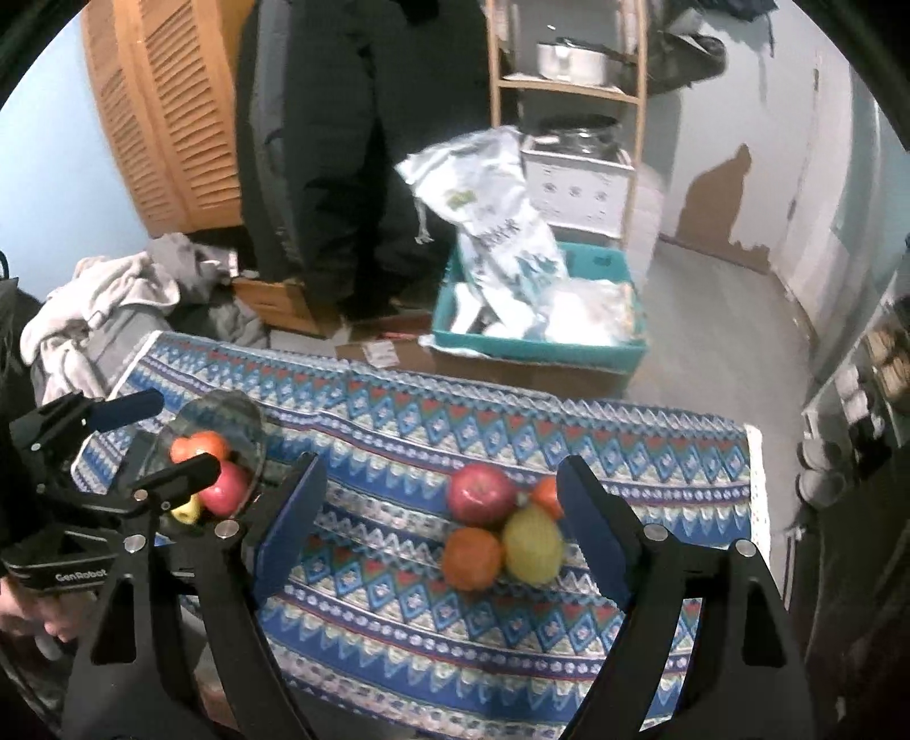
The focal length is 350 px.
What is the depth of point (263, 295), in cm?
98.4
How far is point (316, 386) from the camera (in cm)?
48.4
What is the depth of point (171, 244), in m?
0.759
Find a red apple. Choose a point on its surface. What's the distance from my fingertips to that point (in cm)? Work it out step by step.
Where the fingertips would meet: at (443, 465), depth ≈ 12.9 cm
Red apple: at (482, 494), depth ≈ 32.3 cm
Ahead = object depth - fingertip depth = 32.3 - 12.9 = 19.4 cm
Right of the fingertips ≈ 3.9 cm
Down from the fingertips ≈ 8.5 cm
Distance = √(ahead² + right² + down²) = √(19.4² + 3.9² + 8.5²) = 21.5 cm
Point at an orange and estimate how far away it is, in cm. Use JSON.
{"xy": [472, 556], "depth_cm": 28.6}
